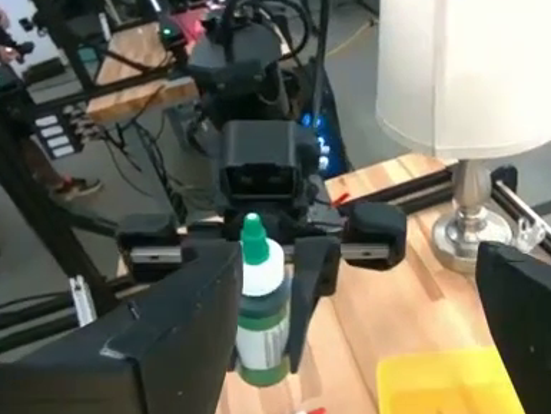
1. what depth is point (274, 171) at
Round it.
~27 cm
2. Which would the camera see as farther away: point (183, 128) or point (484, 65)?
point (183, 128)
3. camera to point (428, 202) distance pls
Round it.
~86 cm
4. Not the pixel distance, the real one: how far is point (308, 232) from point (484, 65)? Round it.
~29 cm
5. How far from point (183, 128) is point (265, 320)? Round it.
~271 cm
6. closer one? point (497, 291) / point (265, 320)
point (497, 291)
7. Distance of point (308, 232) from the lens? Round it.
~30 cm
